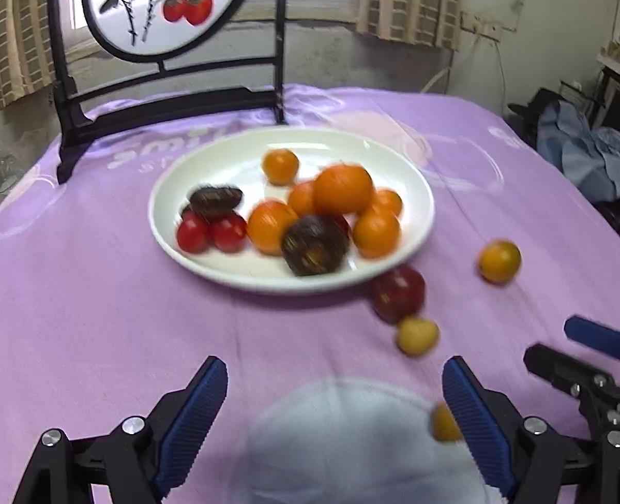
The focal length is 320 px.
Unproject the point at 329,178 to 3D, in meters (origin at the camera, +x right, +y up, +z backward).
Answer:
(0.013, 0.050, -0.213)

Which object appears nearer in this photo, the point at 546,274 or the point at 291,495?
the point at 291,495

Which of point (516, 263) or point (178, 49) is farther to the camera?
point (178, 49)

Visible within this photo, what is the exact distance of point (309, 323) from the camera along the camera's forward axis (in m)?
0.212

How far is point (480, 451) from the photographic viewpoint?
0.068 metres

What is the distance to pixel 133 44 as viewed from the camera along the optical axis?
0.338 meters

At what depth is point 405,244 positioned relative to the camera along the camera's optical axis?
0.769 feet

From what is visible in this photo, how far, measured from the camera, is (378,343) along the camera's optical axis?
202mm

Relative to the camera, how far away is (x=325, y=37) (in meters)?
0.883

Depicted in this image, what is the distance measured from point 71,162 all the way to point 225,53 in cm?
71.8

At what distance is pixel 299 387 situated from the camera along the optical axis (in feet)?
0.587

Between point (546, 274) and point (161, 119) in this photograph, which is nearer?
point (546, 274)

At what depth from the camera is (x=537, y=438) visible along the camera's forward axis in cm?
5.6

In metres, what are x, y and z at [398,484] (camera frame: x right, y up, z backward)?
(0.047, -0.126, -0.135)

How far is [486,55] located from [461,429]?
52.87 inches

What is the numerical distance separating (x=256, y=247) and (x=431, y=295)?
0.459ft

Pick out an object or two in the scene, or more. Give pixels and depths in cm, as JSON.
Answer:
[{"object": "white oval plate", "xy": [174, 243], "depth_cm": 23.0}, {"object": "orange-yellow fruit", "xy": [499, 261], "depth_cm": 22.7}, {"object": "dark red fruit", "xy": [398, 292], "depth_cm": 20.0}, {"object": "small yellow fruit", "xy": [418, 335], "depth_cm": 18.6}]

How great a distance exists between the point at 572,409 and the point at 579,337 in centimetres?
6.2
